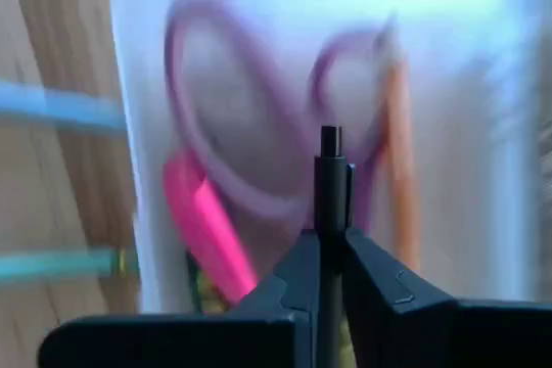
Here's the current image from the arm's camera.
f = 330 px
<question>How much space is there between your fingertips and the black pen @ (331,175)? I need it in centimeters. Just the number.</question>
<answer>2.4</answer>
